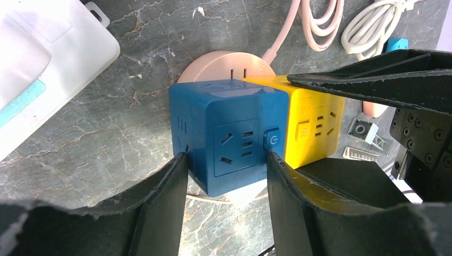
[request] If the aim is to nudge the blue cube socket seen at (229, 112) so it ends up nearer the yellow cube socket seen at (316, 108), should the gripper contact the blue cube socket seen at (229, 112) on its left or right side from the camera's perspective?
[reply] Left.
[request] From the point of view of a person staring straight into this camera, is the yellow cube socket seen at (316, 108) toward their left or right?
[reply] Left.
